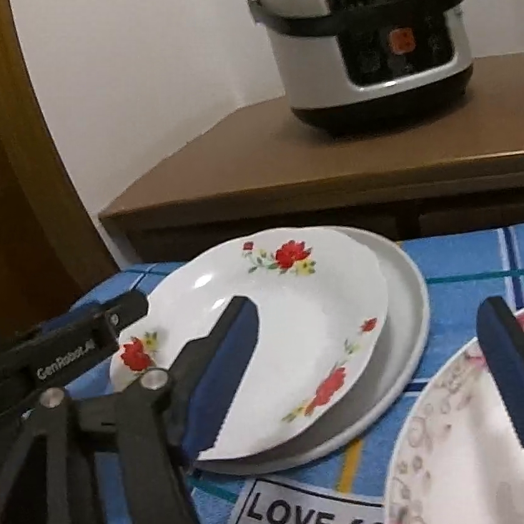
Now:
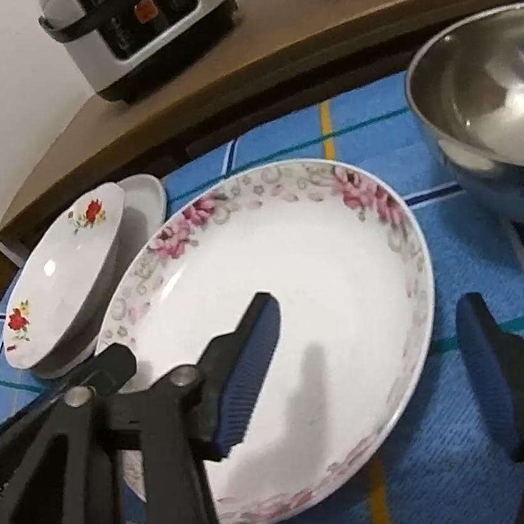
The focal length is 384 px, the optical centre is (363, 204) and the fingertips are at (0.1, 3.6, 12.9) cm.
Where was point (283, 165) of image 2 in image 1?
out of view
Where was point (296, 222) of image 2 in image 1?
out of view
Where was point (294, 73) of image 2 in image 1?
out of view
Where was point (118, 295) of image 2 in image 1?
[418, 413]
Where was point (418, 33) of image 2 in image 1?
out of view
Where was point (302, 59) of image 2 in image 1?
out of view
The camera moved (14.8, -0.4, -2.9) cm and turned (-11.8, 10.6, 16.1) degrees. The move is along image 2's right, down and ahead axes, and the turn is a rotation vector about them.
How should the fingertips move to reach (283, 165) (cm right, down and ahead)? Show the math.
Same point in image 1: out of view, so can't triangulate
Depth by eye: about 19.3 cm
Right of the camera = (x - centre x) * depth / focal length = (283 - 363) * 19.3 / 384 = -4.0 cm
Down from the camera = (y - centre y) * depth / focal length = (165 - 204) * 19.3 / 384 = -2.0 cm
Offset = (right, down, depth) - fingertips = (-4.0, -2.0, 19.3) - (0.1, 3.6, 12.9) = (-4.1, -5.6, 6.4) cm
Between the fingers? no
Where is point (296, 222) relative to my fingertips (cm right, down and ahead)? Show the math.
Same point in image 1: out of view, so can't triangulate
Depth by eye: about 19.3 cm
Right of the camera = (x - centre x) * depth / focal length = (296 - 363) * 19.3 / 384 = -3.4 cm
Down from the camera = (y - centre y) * depth / focal length = (222 - 204) * 19.3 / 384 = 0.9 cm
Offset = (right, down, depth) - fingertips = (-3.4, 0.9, 19.3) - (0.1, 3.6, 12.9) = (-3.5, -2.7, 6.4) cm
Between the fingers? no
